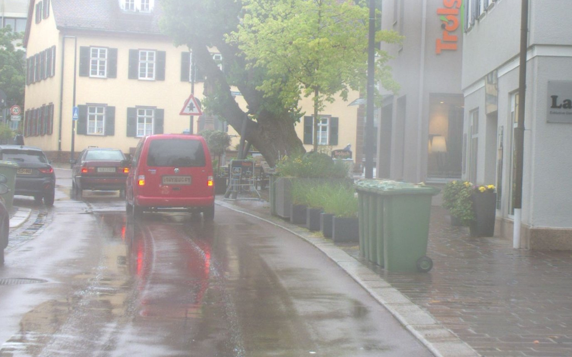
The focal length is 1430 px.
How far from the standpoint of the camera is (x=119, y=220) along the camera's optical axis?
40717 mm

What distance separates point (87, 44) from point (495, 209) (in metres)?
52.7

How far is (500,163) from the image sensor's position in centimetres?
2847

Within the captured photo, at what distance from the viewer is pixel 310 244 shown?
905 inches

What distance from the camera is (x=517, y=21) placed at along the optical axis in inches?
992

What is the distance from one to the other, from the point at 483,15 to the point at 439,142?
21.7ft

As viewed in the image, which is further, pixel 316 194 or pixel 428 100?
pixel 428 100

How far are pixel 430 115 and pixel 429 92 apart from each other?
24.7 inches

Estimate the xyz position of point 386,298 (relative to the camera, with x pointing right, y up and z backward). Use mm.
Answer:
(1022, -1221, -14586)

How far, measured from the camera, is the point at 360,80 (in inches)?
1168

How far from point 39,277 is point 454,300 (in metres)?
4.87

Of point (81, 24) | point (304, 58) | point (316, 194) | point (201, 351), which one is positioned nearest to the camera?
point (201, 351)

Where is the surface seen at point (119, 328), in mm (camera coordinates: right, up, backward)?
(-1394, -1248, -11939)

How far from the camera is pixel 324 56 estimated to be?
1169 inches

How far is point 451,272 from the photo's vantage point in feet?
58.1

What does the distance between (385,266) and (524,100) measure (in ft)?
24.2

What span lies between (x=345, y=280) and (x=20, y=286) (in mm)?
3936

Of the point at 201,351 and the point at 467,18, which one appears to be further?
the point at 467,18

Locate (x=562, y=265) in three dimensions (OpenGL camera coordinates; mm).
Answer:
(3724, -1164, -19393)

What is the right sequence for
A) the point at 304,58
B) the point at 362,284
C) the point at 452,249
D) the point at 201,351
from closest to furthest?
the point at 201,351
the point at 362,284
the point at 452,249
the point at 304,58

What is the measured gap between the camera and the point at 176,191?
1165 inches

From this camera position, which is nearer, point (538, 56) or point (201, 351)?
point (201, 351)

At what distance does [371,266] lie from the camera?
721 inches
